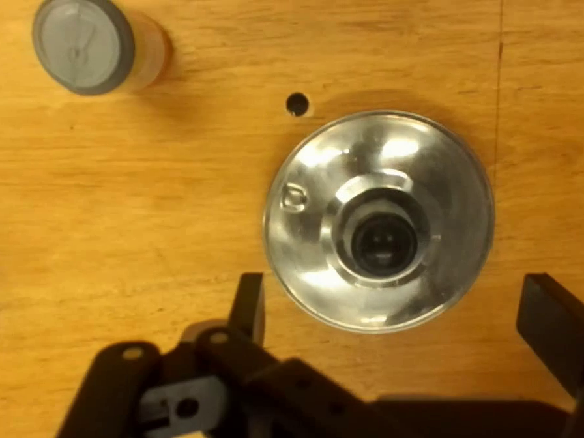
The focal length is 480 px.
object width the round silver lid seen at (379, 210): 92 mm
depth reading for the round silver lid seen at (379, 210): 178 mm
